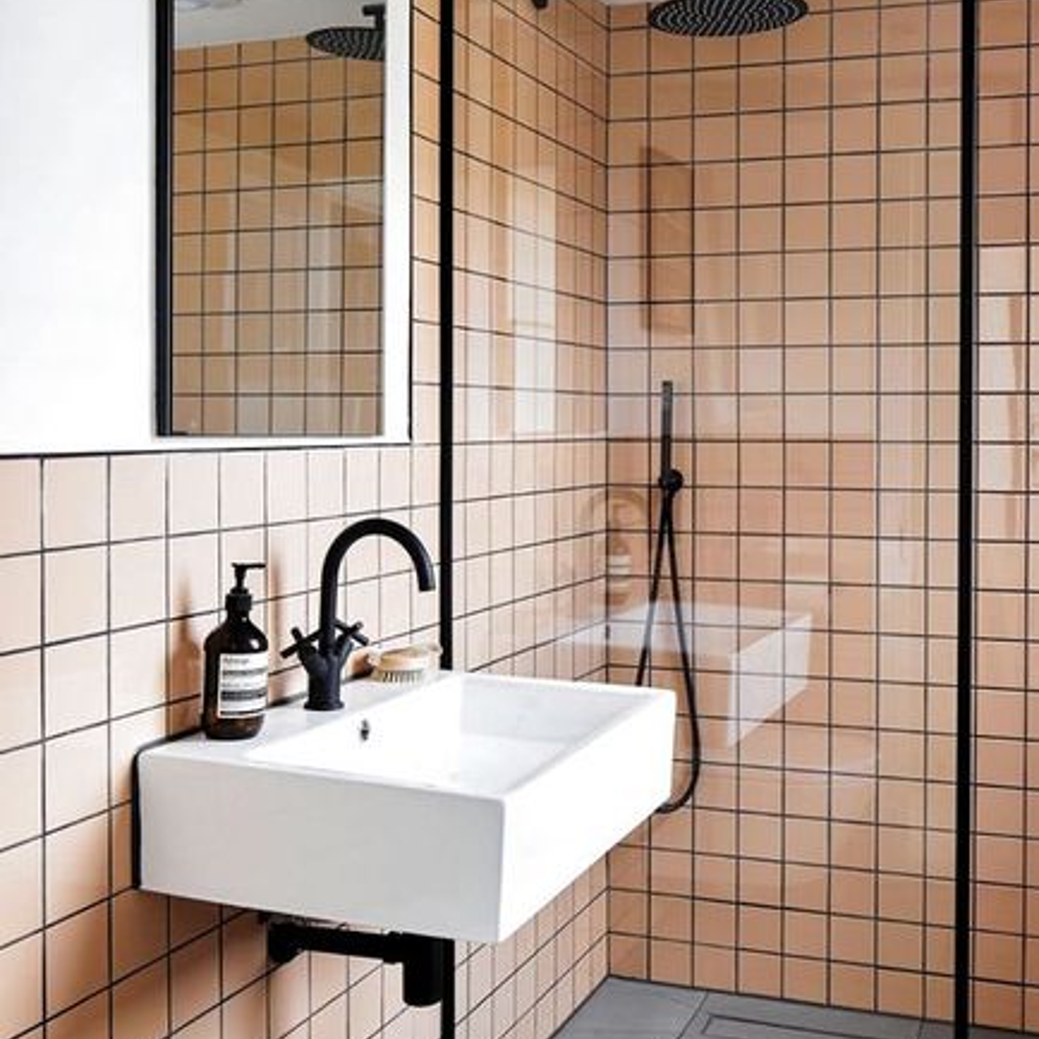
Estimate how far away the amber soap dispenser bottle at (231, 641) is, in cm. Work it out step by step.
Endpoints: (240, 563), (234, 740)
True size ≈ 24.8 cm
Size in pixels = √((240 - 234)² + (740 - 563)²) = 177 px
Focal length ≈ 1370 px
Depth = focal length · true size / size in pixels = 1370 · 24.8 / 177 = 192.0 cm
